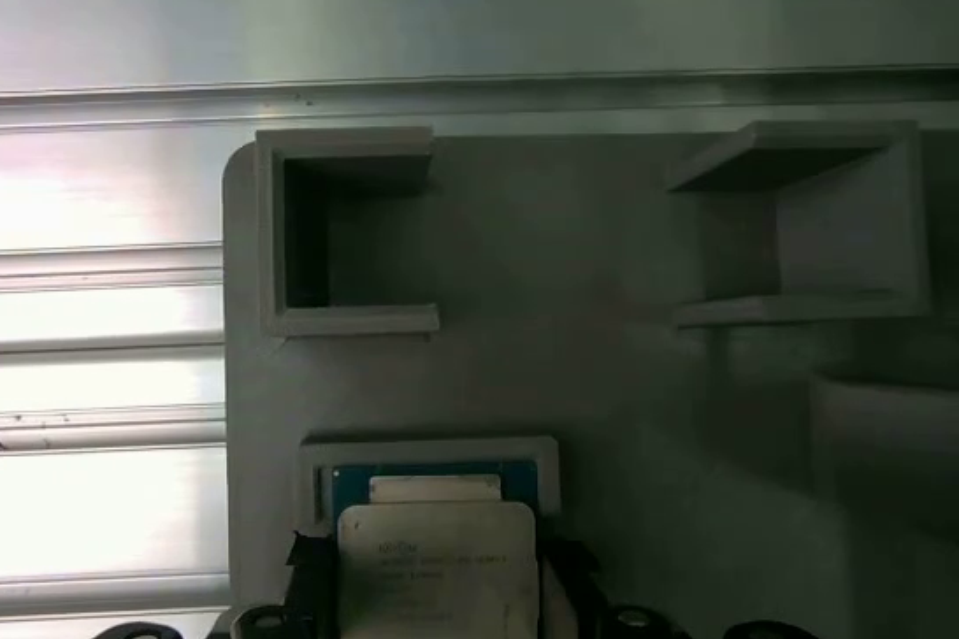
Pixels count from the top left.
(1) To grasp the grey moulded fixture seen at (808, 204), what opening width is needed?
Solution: ~5 centimetres.
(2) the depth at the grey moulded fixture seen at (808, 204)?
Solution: ~16 centimetres.
